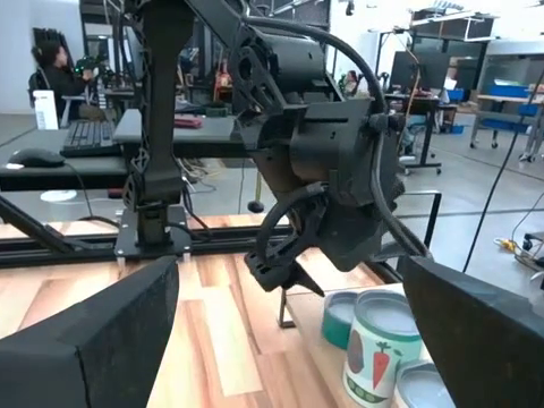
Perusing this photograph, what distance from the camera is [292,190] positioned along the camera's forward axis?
33.9 centimetres

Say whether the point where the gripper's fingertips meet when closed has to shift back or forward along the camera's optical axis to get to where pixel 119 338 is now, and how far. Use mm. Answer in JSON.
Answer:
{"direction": "back", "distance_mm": 39}

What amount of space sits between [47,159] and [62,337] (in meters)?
0.987

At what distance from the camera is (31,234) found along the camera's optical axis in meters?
0.567

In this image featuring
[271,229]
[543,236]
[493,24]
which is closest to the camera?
[271,229]

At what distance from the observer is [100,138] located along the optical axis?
107.3 centimetres

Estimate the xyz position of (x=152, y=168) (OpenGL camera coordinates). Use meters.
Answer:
(-0.184, 0.055, -0.561)

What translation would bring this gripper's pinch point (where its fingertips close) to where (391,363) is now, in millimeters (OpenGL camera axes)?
(88, -108, -184)

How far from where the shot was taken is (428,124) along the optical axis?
393.7cm

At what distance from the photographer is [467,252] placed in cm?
258.5

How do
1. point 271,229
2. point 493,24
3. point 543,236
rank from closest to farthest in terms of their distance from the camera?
point 271,229
point 543,236
point 493,24

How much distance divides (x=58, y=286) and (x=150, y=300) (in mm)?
547

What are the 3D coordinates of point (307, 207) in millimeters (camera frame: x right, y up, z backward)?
(33, -4, -341)

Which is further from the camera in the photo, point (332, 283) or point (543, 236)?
point (543, 236)

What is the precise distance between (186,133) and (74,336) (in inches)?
39.27

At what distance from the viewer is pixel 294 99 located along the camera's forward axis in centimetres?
30.7

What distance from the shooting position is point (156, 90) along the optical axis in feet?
1.674

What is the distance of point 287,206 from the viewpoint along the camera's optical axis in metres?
0.343

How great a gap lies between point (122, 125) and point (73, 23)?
16.686 feet

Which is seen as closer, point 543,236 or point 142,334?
point 142,334

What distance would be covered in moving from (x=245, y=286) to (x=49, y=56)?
3.781 metres

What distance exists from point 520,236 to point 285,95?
10.542 feet

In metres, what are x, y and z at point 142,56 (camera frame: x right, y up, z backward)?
(-0.175, 0.199, -0.490)

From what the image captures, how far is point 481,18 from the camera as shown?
468.2 centimetres

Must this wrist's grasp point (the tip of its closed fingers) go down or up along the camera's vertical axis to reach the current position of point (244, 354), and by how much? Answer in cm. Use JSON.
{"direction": "down", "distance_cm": 15.8}

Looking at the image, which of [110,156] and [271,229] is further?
[110,156]

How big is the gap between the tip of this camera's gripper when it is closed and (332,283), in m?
0.500
